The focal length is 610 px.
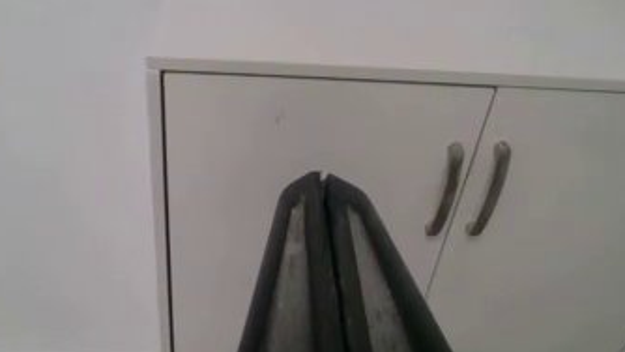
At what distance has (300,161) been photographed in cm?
42.6

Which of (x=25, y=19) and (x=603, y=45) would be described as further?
(x=25, y=19)

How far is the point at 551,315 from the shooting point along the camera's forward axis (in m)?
0.562

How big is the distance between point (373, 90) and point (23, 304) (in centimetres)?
64.0

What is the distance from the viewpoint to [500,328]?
0.565m

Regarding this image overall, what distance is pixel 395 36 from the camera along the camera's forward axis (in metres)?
0.437

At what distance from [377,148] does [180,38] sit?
0.150 meters

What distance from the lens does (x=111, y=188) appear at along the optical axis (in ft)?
2.357

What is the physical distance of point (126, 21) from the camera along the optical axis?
61.2cm

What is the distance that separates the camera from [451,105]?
0.420 meters

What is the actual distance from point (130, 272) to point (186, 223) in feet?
1.320

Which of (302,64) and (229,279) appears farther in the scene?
(229,279)

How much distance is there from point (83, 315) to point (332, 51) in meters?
0.614

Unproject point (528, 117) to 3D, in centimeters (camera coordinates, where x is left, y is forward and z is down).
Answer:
(-14.7, 43.4, -3.9)

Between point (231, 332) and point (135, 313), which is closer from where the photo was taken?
point (231, 332)

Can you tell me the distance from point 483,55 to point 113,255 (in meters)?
0.544

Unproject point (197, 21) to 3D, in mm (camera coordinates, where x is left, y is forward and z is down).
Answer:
(79, 421, -104)

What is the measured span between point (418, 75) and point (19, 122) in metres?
0.462

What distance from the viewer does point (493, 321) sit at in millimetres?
559

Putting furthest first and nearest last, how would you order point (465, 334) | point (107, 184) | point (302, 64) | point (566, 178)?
point (107, 184), point (465, 334), point (566, 178), point (302, 64)

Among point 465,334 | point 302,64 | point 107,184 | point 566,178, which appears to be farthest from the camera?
point 107,184

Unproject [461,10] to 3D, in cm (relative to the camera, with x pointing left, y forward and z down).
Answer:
(-11.4, 49.6, -12.8)

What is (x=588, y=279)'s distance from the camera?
541mm
